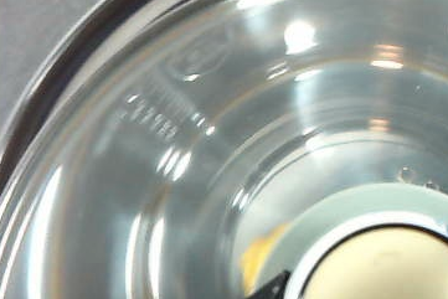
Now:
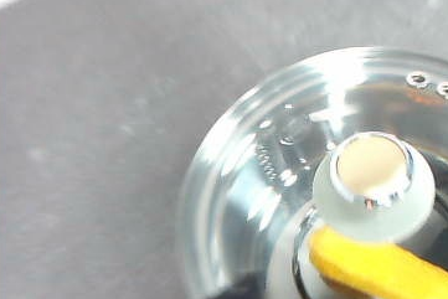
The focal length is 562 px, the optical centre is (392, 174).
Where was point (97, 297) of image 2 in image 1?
out of view
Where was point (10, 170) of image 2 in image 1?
out of view
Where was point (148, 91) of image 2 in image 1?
out of view
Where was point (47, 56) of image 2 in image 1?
out of view
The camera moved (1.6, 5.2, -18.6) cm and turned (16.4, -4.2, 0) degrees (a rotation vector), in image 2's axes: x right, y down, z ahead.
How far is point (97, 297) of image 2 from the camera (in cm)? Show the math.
Same point in image 1: out of view, so can't triangulate
Estimated depth: about 47.1 cm
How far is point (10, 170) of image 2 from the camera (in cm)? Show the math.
Same point in image 1: out of view, so can't triangulate
Estimated depth: about 52.7 cm
